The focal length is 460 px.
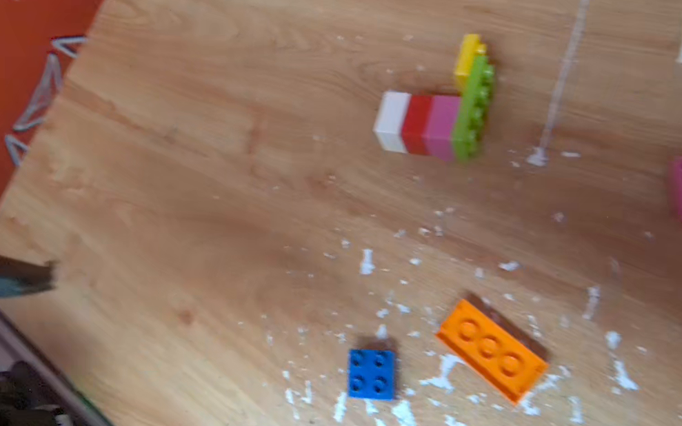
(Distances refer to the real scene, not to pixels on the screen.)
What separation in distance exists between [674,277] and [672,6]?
18.1cm

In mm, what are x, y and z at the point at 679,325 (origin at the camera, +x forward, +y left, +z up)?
(291, -200, -64)

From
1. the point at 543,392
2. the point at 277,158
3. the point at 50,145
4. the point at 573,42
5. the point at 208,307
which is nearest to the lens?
the point at 543,392

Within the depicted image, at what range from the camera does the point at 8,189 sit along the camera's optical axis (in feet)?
1.838

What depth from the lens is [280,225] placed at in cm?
40.7

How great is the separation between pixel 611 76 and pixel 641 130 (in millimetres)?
44

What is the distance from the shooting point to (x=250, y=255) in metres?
0.407

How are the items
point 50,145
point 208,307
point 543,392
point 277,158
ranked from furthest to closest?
point 50,145 → point 277,158 → point 208,307 → point 543,392

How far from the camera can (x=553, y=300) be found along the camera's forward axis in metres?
0.317

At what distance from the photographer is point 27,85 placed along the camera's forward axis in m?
0.599

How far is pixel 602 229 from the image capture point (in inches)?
12.71

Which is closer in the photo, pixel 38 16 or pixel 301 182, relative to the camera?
pixel 301 182

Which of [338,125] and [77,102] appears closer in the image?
[338,125]

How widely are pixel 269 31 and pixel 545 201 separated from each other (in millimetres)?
309

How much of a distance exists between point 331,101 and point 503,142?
0.503 feet

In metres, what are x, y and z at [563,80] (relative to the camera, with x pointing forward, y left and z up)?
(0.367, -0.160, 0.088)

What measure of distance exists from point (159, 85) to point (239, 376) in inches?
12.79

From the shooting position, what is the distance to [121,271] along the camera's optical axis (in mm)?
453

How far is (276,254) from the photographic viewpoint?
1.309 ft

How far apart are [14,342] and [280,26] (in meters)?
0.430

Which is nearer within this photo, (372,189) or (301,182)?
(372,189)

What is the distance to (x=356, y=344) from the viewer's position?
34.9 centimetres

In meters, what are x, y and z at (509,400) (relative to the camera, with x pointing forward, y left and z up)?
(0.304, -0.108, -0.115)
